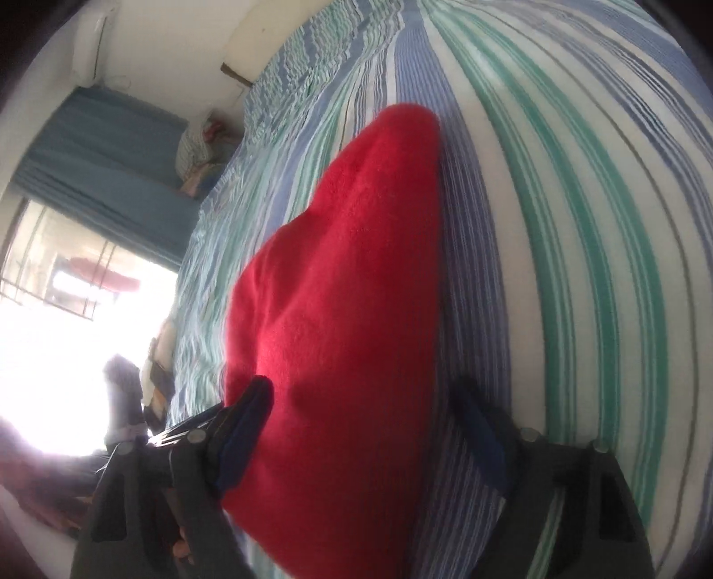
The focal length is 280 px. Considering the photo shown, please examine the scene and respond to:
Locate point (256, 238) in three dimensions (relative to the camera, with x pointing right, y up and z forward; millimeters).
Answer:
(-131, 85, 319)

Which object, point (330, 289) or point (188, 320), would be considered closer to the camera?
point (330, 289)

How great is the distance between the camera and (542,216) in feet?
0.29

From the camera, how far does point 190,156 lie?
1.53 metres

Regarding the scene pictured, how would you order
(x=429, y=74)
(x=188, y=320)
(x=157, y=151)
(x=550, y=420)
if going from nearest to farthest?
(x=550, y=420)
(x=429, y=74)
(x=188, y=320)
(x=157, y=151)

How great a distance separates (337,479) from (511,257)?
0.11m

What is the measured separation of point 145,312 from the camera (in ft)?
7.62

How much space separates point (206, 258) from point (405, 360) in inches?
25.27

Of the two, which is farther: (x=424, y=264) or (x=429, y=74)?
(x=429, y=74)

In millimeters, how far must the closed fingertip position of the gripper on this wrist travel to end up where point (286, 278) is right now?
76

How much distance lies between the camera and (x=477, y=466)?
8.0 centimetres

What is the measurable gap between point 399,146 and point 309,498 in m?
0.17

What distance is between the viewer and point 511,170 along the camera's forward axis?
0.332ft

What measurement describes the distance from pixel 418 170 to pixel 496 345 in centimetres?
8.6

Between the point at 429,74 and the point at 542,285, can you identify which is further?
the point at 429,74

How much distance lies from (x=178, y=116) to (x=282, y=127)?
6.940 feet

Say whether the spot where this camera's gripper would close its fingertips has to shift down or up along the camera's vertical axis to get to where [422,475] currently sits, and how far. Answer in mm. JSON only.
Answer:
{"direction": "down", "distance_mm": 31}

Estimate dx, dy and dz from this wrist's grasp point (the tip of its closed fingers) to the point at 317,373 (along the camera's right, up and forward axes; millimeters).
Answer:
(-19, 9, -19)

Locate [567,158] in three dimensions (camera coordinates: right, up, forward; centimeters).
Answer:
(8.9, 6.4, 8.1)

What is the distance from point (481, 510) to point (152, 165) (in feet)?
8.06

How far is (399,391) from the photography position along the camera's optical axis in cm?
10.0

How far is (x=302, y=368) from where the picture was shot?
116 mm

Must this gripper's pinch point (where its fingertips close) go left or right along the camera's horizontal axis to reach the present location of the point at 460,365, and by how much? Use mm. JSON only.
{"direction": "right", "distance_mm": 37}

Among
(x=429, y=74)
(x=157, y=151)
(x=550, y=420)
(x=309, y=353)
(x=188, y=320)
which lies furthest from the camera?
(x=157, y=151)

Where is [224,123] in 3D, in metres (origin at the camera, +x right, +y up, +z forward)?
(-1.105, 1.485, 1.659)

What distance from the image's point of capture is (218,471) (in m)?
0.06

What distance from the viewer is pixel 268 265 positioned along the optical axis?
169mm
